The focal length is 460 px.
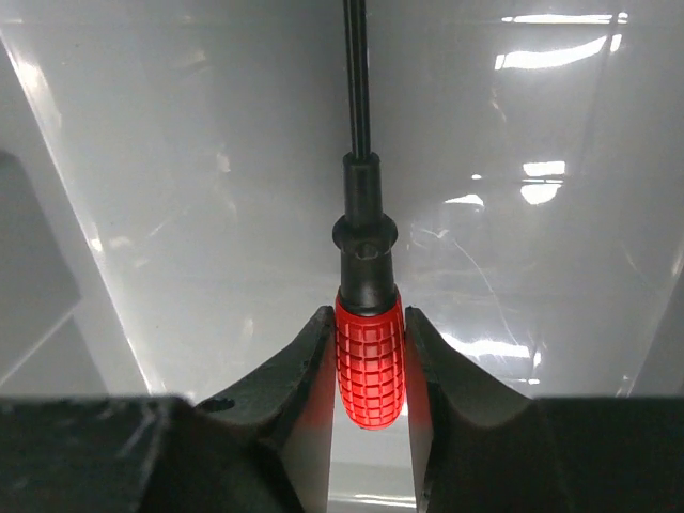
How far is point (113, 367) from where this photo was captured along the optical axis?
23.2 cm

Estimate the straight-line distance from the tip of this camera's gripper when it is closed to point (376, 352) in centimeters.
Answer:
1.8

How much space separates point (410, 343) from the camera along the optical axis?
119 mm

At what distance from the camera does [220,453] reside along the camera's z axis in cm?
4.5

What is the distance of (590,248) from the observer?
0.170m

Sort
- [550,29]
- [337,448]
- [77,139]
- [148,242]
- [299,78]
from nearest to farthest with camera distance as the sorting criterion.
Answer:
[550,29], [299,78], [77,139], [148,242], [337,448]

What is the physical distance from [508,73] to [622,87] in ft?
0.119

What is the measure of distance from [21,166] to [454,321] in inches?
7.07

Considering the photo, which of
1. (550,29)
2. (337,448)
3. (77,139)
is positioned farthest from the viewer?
(337,448)

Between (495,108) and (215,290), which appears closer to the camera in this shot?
(495,108)

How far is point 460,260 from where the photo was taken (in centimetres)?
18.1

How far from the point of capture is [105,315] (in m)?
0.222

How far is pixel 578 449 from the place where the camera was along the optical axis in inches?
1.20

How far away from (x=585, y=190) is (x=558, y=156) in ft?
0.057

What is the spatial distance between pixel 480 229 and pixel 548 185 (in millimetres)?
29

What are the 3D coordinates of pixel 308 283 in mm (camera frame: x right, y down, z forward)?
(-14, 12, 200)

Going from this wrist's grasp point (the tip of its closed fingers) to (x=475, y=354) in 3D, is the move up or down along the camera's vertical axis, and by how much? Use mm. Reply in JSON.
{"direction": "down", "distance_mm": 27}

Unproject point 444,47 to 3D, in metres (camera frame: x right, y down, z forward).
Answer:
(0.032, -0.065, 0.141)

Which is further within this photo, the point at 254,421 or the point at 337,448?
the point at 337,448

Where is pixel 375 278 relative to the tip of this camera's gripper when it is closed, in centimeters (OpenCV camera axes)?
(-0.1, -1.2, -2.6)

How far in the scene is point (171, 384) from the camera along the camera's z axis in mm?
250

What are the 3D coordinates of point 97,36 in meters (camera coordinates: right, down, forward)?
(-0.080, -0.072, 0.157)

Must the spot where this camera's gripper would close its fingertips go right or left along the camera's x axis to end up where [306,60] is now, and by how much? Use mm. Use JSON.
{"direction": "left", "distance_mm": 22}

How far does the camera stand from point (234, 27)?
0.148 m

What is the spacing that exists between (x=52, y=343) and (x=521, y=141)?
20.0 centimetres

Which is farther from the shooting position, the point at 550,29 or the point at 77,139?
the point at 77,139

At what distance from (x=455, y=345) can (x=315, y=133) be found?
11.3 cm
